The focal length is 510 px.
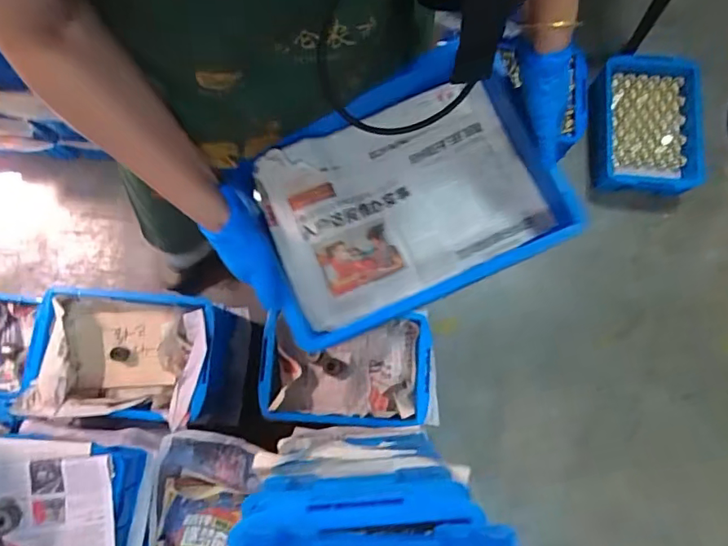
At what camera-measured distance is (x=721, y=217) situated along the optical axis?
130.6 centimetres

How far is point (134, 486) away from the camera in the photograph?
3.078ft

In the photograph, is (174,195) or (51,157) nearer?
(174,195)

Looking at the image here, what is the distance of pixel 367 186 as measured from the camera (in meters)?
0.63

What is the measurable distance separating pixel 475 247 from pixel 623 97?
97.0cm

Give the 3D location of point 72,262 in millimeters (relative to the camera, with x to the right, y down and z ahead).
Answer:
(-765, -27, 1351)

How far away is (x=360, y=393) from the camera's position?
3.695 ft

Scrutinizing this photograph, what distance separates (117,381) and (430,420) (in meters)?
0.67

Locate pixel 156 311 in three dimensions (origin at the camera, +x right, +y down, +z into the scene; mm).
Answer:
(-431, 81, 1070)

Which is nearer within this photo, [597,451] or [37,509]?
[37,509]

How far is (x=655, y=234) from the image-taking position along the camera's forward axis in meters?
1.33

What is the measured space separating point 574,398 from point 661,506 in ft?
0.98

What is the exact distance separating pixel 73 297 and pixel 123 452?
350 mm

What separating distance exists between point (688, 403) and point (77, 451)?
1332mm

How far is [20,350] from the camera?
1.26 metres

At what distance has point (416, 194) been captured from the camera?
63.0 cm

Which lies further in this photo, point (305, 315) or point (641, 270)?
point (641, 270)

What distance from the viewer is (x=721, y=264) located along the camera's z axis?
4.304ft

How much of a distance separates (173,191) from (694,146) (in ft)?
4.21

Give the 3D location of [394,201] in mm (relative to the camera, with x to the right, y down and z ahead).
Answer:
(37, -88, 632)

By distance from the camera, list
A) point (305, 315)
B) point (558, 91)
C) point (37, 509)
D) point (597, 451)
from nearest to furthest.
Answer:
point (558, 91) → point (305, 315) → point (37, 509) → point (597, 451)

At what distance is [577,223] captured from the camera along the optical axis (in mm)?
540

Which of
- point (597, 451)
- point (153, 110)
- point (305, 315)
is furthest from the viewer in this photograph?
point (597, 451)
